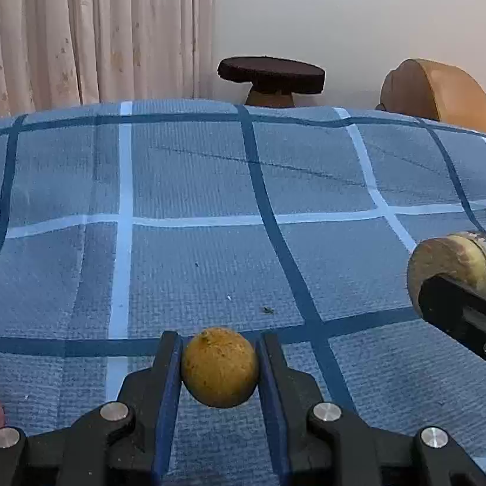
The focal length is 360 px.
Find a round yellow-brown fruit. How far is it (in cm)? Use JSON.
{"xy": [219, 367], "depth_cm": 10.4}
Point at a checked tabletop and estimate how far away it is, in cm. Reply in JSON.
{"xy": [154, 198], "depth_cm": 26.8}
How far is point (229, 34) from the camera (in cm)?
215.3
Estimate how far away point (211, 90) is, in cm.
235.0
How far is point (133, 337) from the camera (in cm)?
17.9
